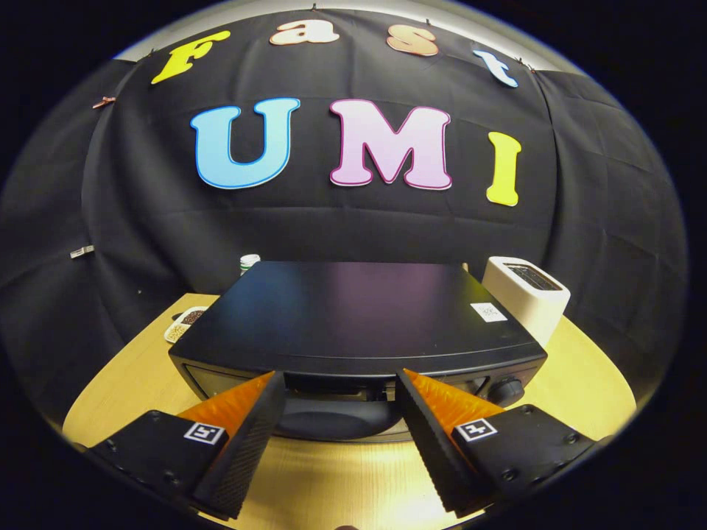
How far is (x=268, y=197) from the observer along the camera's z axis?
0.648 meters

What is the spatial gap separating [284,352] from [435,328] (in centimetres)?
12.0

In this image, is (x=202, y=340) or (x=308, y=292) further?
(x=308, y=292)

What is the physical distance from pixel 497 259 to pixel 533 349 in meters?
0.403

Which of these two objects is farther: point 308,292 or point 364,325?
point 308,292

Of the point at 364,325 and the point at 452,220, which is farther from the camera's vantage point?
the point at 452,220

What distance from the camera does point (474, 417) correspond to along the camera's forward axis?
0.074 metres

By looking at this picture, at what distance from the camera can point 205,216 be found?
639 mm

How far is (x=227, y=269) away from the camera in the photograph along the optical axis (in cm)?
70.9

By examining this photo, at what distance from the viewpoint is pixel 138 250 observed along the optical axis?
58.8cm

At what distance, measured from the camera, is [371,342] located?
0.168 meters

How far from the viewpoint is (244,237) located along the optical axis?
0.680 m

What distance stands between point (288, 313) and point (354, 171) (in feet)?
1.880

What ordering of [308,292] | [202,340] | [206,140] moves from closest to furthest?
1. [202,340]
2. [308,292]
3. [206,140]

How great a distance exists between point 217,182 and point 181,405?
0.668 metres

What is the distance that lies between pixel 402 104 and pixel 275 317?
763 mm

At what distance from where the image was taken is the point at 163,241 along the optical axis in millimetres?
631

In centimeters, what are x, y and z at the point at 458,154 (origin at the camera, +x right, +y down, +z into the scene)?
(33.8, -40.9, 64.5)

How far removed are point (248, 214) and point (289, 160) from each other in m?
0.219

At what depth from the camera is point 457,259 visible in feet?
2.512

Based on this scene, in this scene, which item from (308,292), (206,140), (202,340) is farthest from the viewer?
(206,140)

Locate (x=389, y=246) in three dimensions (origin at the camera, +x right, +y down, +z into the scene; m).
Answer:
(0.111, -0.066, 0.729)

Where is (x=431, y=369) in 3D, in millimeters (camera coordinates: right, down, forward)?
(52, 78, 139)
